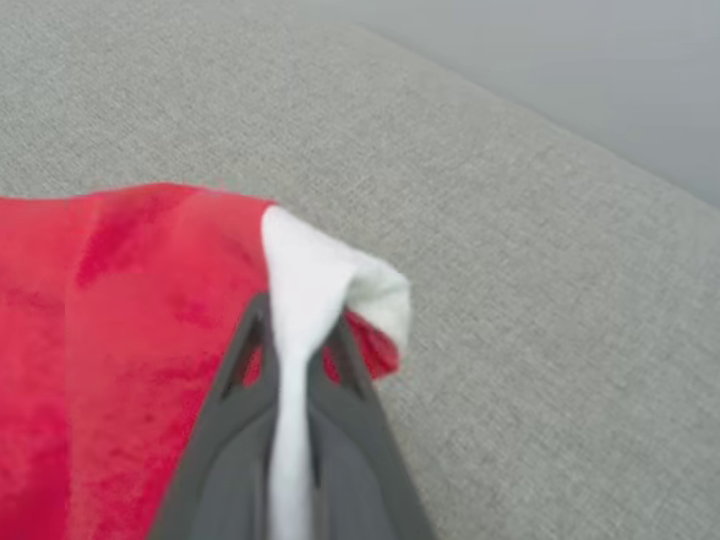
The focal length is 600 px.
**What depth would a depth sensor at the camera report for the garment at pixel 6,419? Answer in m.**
That's 0.128 m.

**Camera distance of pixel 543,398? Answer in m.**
Close to 0.202 m.

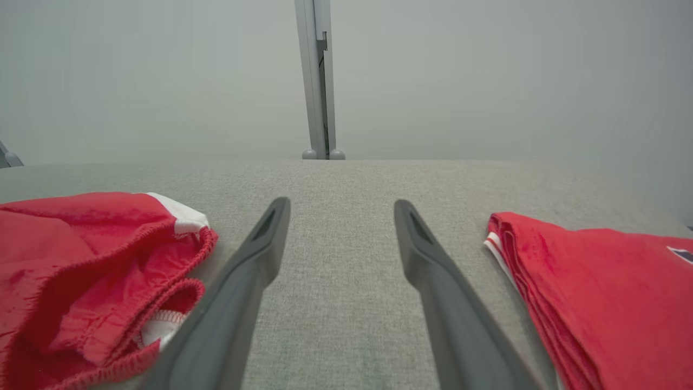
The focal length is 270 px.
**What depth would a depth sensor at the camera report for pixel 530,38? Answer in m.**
That's 0.491 m.

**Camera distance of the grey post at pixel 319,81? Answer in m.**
Close to 0.582 m.

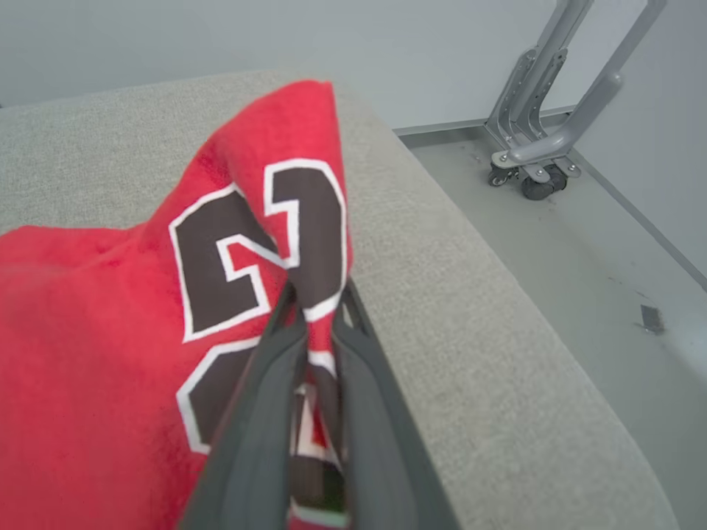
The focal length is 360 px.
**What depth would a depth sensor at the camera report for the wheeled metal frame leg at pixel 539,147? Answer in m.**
That's 0.807 m.

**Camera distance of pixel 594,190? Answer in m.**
Close to 0.800 m.

